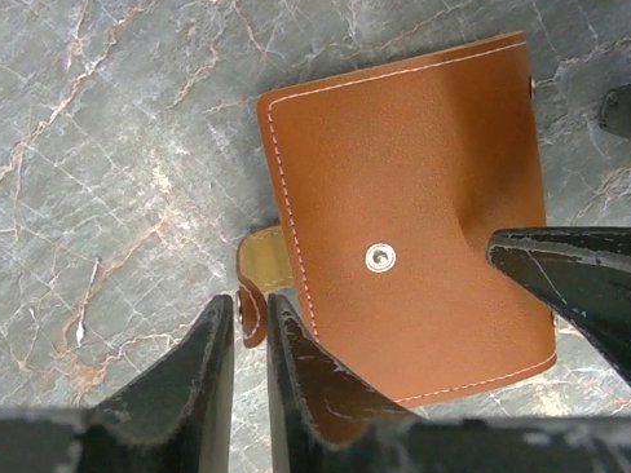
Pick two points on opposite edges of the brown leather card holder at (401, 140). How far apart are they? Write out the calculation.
True size ~ 9.1 cm
Edges: (241, 245), (543, 210)
Apparent size = sqrt((543 - 241)**2 + (245 - 210)**2) = 304 px
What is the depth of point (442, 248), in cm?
16.1
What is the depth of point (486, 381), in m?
0.175
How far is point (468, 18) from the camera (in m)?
0.162
